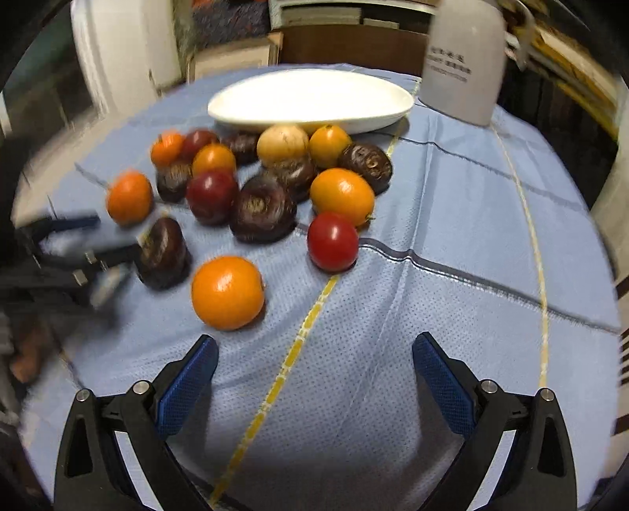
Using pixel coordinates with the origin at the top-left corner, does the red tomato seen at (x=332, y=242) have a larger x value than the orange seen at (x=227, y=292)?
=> yes
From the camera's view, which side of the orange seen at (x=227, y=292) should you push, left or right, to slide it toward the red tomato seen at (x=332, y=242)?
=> left
